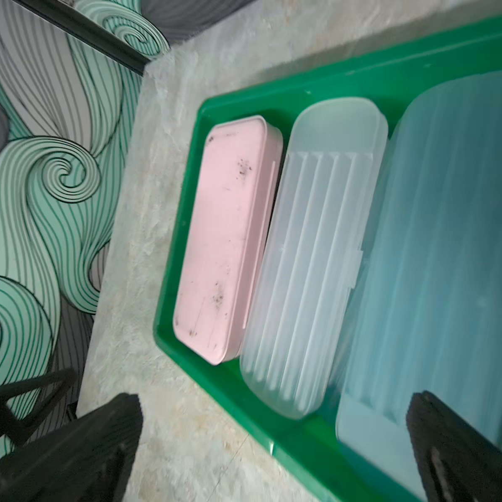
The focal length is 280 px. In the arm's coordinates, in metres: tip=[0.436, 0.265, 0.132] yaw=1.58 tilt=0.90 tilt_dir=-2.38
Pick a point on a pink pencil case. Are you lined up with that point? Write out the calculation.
Pink pencil case: pixel (241, 159)
Going straight down, the gripper lands at: (371, 361)
Offset right in the image ≈ -0.105 m
Offset up in the image ≈ 0.147 m
Image right, in the arm's axes = (cos(yaw), sin(yaw)) = (cos(1.58), sin(1.58)) = (-0.009, 1.000)
Image up, in the arm's axes = (-sin(yaw), cos(yaw)) = (-1.000, -0.009)
Move = offset right * image right + offset up * image up = -0.105 * (-0.009, 1.000) + 0.147 * (-1.000, -0.009) = (-0.146, -0.106) m
Target = tip + move = (0.436, 0.265) + (-0.146, -0.106) = (0.290, 0.159) m
Length of the move = sqrt((-0.146)^2 + (-0.106)^2) = 0.180 m
Lined up (within 0.02 m)? 0.180 >= 0.02, so no
